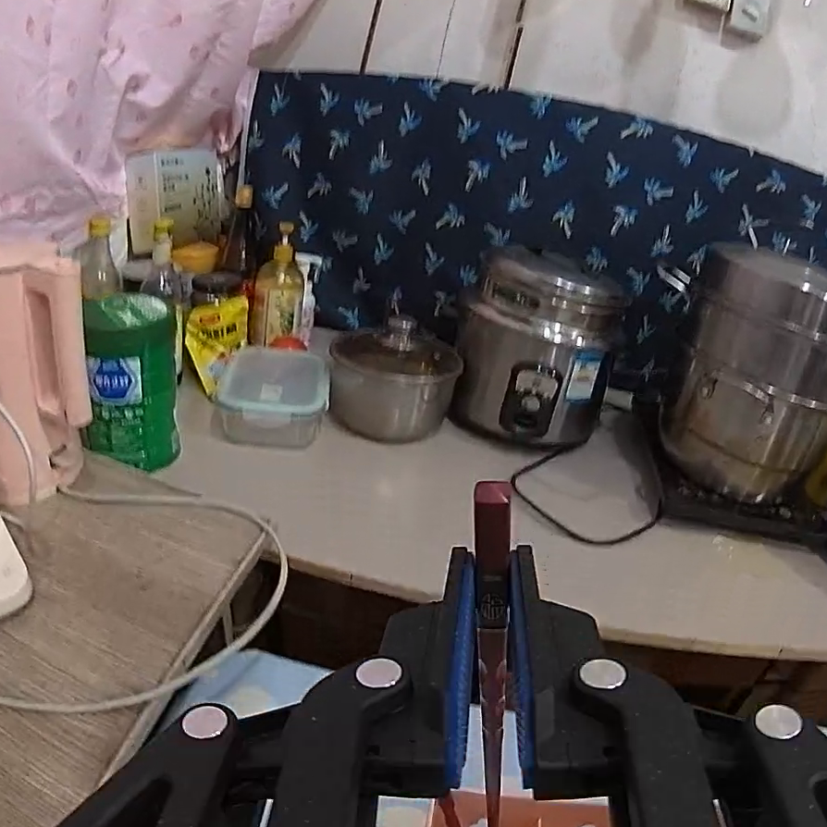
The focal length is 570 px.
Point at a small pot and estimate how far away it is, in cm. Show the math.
Position in the image: (394, 379)
Edge pixels: (396, 316), (396, 442)
Apparent span = 442 − 316 = 126 px
Actual span ≈ 17.2 cm
Depth = focal length × actual span ÷ apparent span = 570 × 17.2 ÷ 126 = 77.8 cm
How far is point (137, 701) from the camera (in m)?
0.30
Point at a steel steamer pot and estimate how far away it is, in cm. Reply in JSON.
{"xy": [774, 338], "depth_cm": 63.1}
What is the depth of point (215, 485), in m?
0.59
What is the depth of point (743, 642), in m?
0.54
